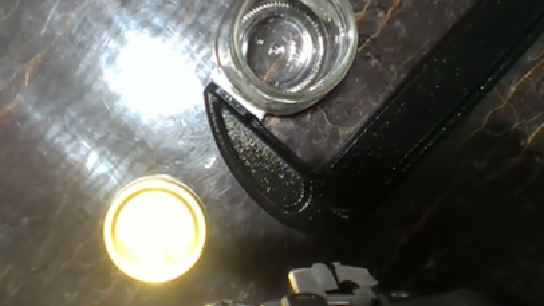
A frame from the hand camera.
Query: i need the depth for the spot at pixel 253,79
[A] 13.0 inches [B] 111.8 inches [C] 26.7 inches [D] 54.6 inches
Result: [A] 13.0 inches
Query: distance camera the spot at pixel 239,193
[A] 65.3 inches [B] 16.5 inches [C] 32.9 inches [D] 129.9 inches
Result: [B] 16.5 inches
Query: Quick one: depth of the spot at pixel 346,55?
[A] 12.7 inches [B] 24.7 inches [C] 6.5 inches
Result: [A] 12.7 inches
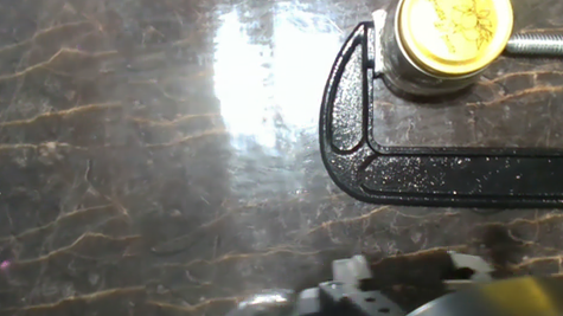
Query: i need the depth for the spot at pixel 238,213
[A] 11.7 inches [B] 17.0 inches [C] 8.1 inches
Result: [B] 17.0 inches
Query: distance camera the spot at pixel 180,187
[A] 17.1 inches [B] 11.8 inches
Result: [A] 17.1 inches
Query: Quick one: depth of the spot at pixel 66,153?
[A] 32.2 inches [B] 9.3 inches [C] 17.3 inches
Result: [C] 17.3 inches
